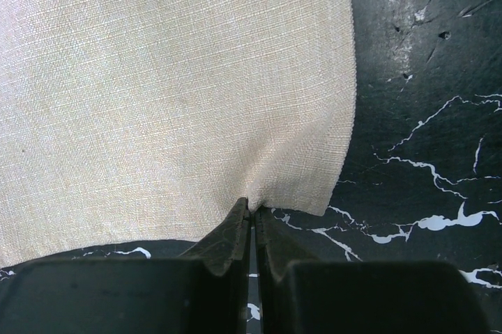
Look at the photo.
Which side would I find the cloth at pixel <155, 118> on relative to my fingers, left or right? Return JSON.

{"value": "left"}

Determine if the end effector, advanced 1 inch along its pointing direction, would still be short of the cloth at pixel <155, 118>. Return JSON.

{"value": true}

